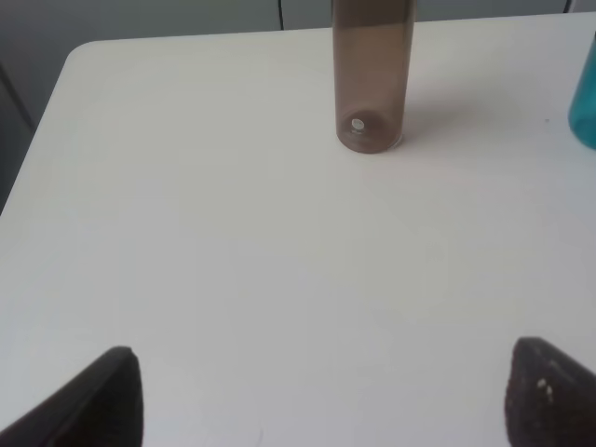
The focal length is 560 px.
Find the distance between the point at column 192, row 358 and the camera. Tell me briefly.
38.1 cm from the camera.
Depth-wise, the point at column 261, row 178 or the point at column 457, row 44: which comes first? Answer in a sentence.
The point at column 261, row 178 is closer to the camera.
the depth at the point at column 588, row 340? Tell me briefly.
Approximately 37.7 cm.
